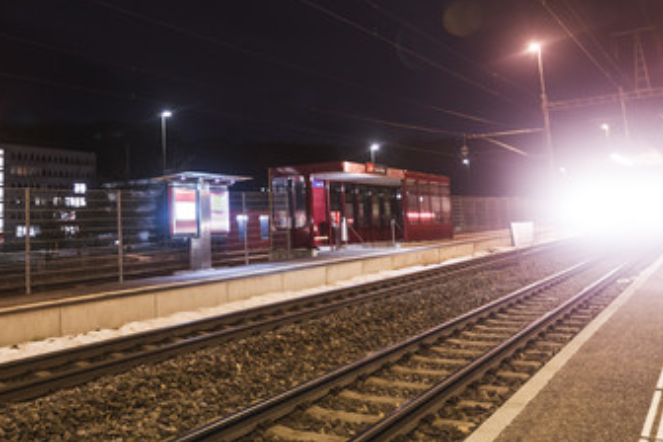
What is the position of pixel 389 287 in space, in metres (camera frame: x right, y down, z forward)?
(1.37, 1.60, 16.20)

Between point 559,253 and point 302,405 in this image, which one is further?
point 559,253

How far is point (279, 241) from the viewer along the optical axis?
70.7ft

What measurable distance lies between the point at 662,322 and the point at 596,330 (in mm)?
1266

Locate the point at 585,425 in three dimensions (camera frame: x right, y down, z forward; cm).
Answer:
(213, 172, 596)

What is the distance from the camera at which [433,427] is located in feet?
19.8

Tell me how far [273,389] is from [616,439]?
10.8ft

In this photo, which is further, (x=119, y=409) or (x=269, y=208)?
(x=269, y=208)

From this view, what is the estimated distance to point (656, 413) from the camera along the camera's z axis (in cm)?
629

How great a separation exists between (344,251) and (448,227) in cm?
1016

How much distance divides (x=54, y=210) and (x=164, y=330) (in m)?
4.92

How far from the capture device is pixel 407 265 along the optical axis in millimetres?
22663

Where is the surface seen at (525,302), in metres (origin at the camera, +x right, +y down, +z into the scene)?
(3.92, 1.63, 13.85)

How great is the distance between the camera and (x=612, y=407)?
6.48 meters

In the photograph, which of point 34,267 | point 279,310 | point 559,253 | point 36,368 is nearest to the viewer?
point 36,368

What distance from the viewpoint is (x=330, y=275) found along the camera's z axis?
17.9 metres

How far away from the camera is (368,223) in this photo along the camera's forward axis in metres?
26.6

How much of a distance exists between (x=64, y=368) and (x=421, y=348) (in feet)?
15.9

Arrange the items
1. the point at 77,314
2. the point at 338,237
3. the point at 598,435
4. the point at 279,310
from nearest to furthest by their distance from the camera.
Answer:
the point at 598,435 → the point at 77,314 → the point at 279,310 → the point at 338,237

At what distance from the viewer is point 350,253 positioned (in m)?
22.9

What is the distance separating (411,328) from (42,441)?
6567 mm

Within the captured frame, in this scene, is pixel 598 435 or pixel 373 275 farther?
pixel 373 275

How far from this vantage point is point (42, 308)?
996 centimetres
